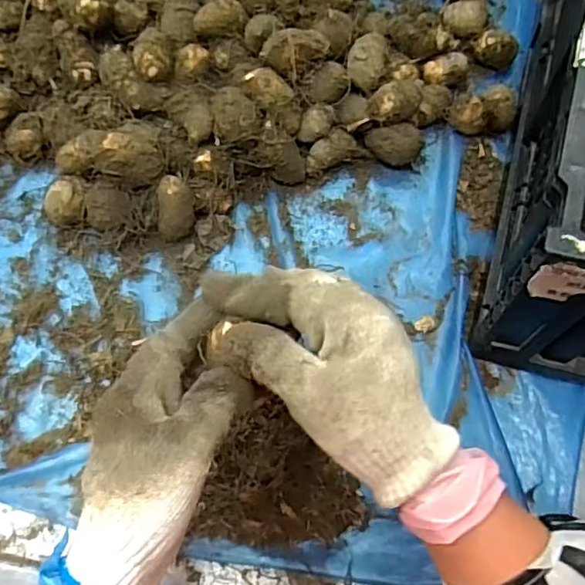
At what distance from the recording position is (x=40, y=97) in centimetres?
51.2

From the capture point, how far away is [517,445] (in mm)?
449

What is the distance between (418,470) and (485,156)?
35.8 centimetres

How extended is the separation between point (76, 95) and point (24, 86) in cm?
5.2

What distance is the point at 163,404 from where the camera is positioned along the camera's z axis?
0.297 meters

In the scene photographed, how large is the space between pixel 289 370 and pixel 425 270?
25.3 centimetres

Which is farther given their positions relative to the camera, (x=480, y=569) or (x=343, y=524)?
(x=343, y=524)

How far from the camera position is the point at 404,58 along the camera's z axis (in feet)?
1.698

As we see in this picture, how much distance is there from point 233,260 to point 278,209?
0.064 metres

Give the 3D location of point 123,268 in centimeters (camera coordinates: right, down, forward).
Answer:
(-15.4, -2.2, 49.1)

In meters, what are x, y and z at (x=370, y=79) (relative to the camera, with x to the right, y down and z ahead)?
(0.070, -0.192, 0.490)

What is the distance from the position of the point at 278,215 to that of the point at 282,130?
0.249 ft

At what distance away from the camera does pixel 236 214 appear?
506 millimetres

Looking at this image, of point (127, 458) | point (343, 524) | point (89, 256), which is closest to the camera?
point (127, 458)

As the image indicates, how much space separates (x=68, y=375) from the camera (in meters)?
0.460

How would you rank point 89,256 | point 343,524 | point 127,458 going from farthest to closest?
point 89,256 → point 343,524 → point 127,458

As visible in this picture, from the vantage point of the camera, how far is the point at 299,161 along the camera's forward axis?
502 mm

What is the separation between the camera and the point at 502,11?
0.586 meters

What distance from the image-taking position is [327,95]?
487 millimetres

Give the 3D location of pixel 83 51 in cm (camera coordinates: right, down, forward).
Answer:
(-19.0, -21.9, 49.3)

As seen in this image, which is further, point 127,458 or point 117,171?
point 117,171

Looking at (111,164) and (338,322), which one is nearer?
(338,322)

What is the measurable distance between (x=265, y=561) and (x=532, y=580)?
210 mm
